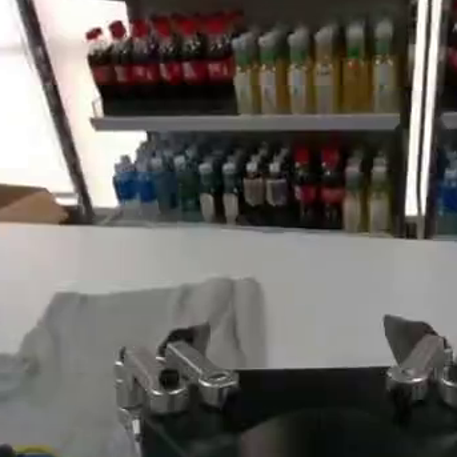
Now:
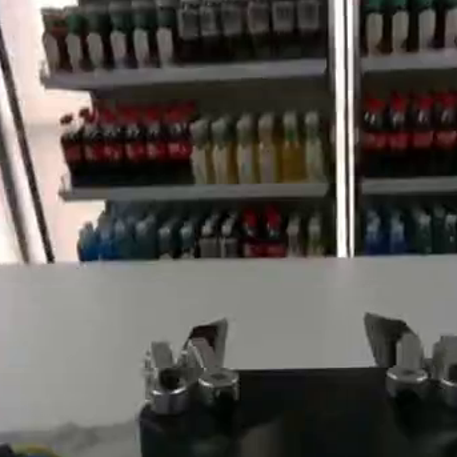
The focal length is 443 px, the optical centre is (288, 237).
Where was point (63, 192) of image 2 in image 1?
[94, 119]
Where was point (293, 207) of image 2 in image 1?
[357, 139]
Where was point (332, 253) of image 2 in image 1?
[399, 204]
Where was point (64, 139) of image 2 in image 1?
[91, 57]
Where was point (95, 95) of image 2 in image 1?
[130, 3]
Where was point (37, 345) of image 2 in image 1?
out of view
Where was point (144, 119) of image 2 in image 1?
[180, 33]
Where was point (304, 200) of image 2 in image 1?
[370, 133]
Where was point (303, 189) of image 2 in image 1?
[368, 122]
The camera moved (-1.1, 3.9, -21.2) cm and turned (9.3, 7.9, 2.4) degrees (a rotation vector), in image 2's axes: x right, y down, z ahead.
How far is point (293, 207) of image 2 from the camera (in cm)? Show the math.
Match in image 1: (357, 139)
Lens distortion: small
Corrected for the turn = (357, 139) rotated by (-9.3, -7.9, -2.4) degrees = (292, 212)
Parallax in y = 212 - 207 = 5 px, too small to triangulate
Depth ~ 154.8 cm
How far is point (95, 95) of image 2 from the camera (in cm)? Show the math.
Match in image 1: (130, 3)
Lens distortion: small
Corrected for the turn = (130, 3) rotated by (-9.3, -7.9, -2.4) degrees = (63, 85)
Parallax in x = 63 - 95 = -32 px
Pixels from centre = 63 - 288 = -225 px
Depth = (focal length * move right - pixels from centre * move ahead) / parallax = (443 * (-1.1) - (-225) * (-21.2)) / (-32) = (-487.3 - 4770) / (-32) = -5257.3 / (-32) = 164.3 cm
